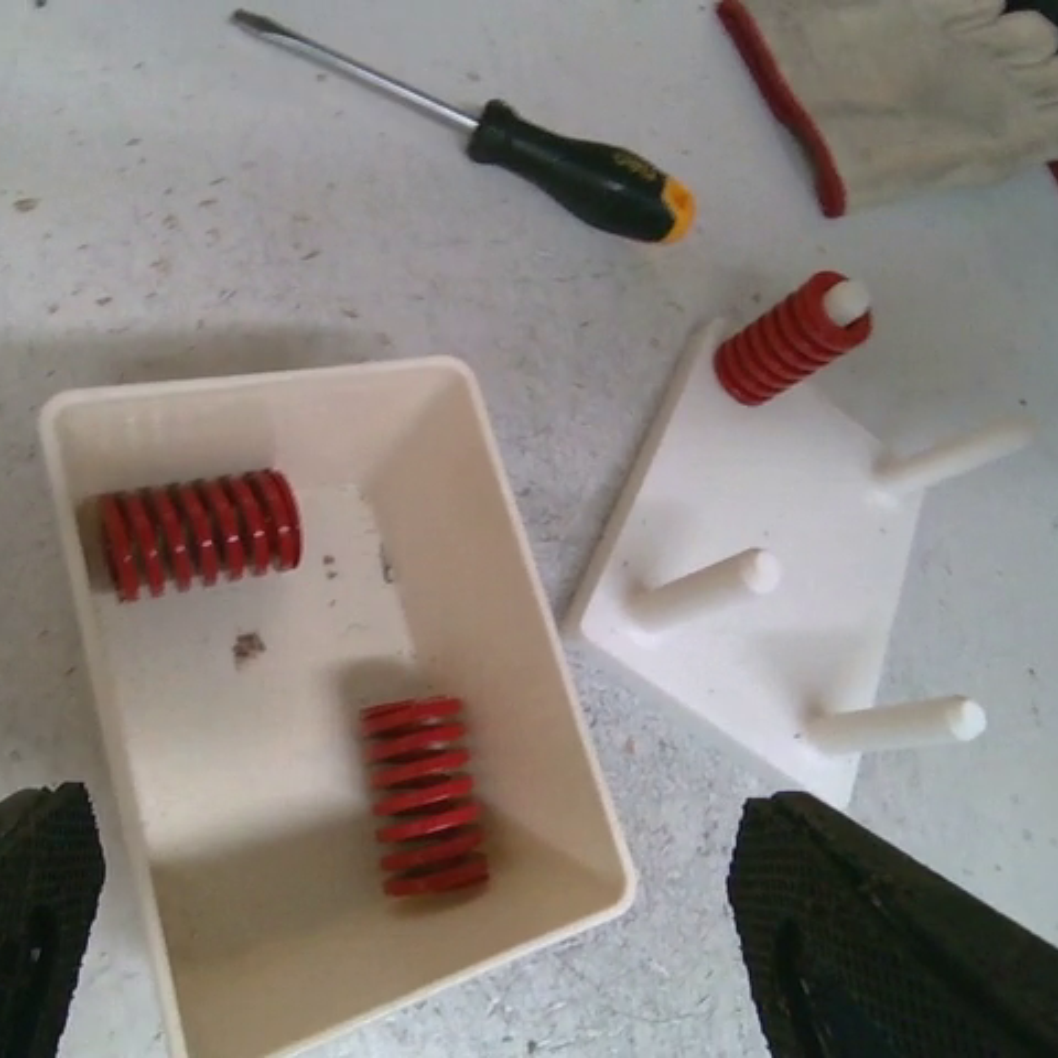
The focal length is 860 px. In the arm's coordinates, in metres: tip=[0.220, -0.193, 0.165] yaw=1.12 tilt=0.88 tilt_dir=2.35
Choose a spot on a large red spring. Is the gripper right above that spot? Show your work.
Large red spring: at (417, 759)
Going straight down, the gripper lands at: (213, 857)
Error right in the image ≈ 0.054 m
Error up in the image ≈ 0.027 m
Image right, in the arm's axes = (cos(yaw), sin(yaw)) = (cos(1.12), sin(1.12)) = (0.436, 0.900)
Image up, in the arm's axes = (-sin(yaw), cos(yaw)) = (-0.900, 0.436)
Move = error right × image right + error up × image up = 0.054 × (0.436, 0.900) + 0.027 × (-0.900, 0.436) = (-0.001, 0.060) m
New position = tip + move = (0.220, -0.193) + (-0.001, 0.060) = (0.219, -0.133) m
Distance to move = √((-0.001)² + 0.060²) = 0.060 m
Lined up (within 0.02 m)? 0.060 ≥ 0.02, so no
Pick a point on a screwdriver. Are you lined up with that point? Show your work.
Screwdriver: at (605, 186)
Going straight down, the gripper lands at: (213, 857)
Error right in the image ≈ 0.129 m
Error up in the image ≈ 0.252 m
Image right, in the arm's axes = (cos(yaw), sin(yaw)) = (cos(1.12), sin(1.12)) = (0.436, 0.900)
Image up, in the arm's axes = (-sin(yaw), cos(yaw)) = (-0.900, 0.436)
Move = error right × image right + error up × image up = 0.129 × (0.436, 0.900) + 0.252 × (-0.900, 0.436) = (-0.171, 0.226) m
New position = tip + move = (0.220, -0.193) + (-0.171, 0.226) = (0.049, 0.033) m
Distance to move = √((-0.171)² + 0.226²) = 0.283 m
Lined up (within 0.02 m)? 0.283 ≥ 0.02, so no
